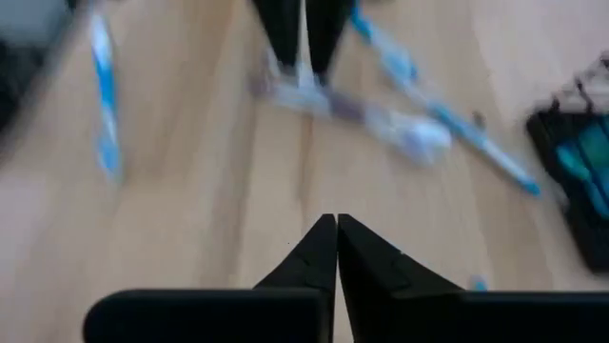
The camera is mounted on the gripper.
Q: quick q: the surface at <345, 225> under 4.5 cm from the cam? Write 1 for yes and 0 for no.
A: 0
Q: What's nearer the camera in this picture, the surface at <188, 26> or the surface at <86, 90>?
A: The surface at <86, 90>
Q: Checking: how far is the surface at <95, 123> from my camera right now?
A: 24.4 cm
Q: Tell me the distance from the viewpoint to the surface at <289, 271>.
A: 6.4 cm
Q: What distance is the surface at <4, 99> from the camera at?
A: 23.3 cm
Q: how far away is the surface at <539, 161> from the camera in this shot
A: 27.9 cm
